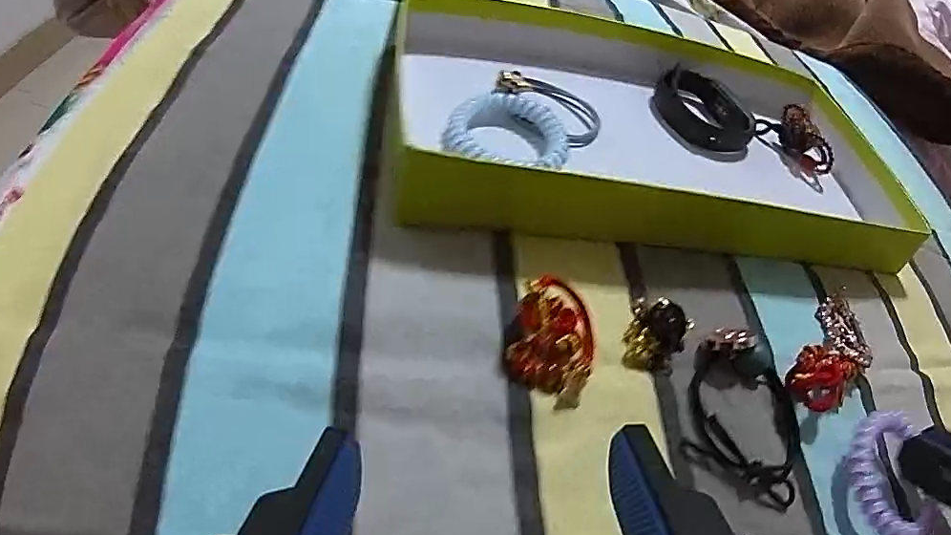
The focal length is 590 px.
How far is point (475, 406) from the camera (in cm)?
17.1
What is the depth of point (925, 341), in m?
0.24
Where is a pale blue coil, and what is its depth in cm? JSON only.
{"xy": [519, 111], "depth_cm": 26.0}
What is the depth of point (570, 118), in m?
0.28
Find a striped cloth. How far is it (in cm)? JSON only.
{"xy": [201, 283], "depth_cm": 17.5}
